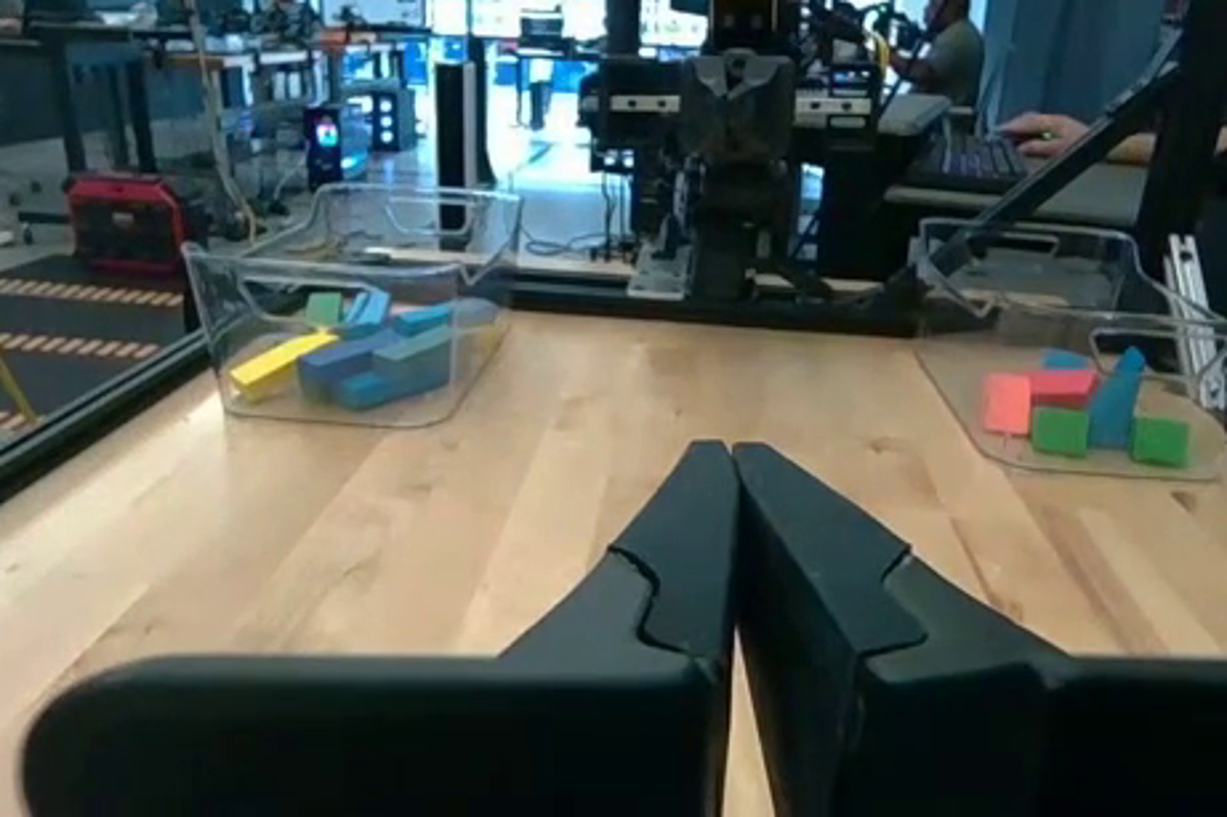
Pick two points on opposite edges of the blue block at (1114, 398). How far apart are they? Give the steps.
Real span ≈ 6.2 cm
Edges: (1105, 448), (1123, 352)
Apparent span = √((1123 - 1105)² + (448 - 352)²) = 98 px
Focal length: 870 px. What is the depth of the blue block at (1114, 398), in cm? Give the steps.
Distance = focal length × real span / apparent span = 870 × 6.2 / 98 = 55.0 cm
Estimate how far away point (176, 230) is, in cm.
360.8
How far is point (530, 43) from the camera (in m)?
4.08
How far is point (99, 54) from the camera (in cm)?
374.2
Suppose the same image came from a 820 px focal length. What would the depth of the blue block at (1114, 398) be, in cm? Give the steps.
Distance = focal length × real span / apparent span = 820 × 6.2 / 98 = 51.9 cm
